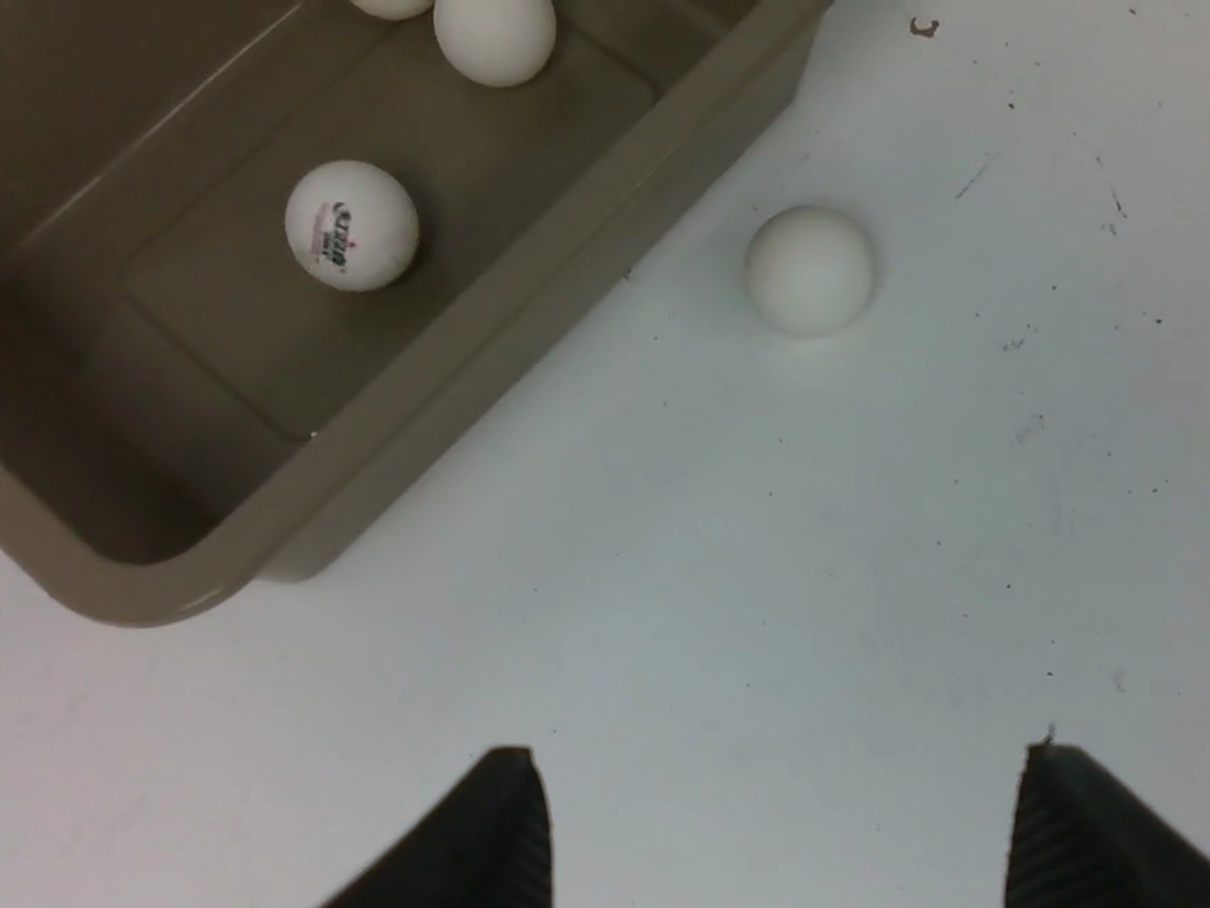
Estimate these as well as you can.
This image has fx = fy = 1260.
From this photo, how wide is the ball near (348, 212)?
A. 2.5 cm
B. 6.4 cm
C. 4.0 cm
C.
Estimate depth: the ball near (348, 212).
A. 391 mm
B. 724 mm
A.
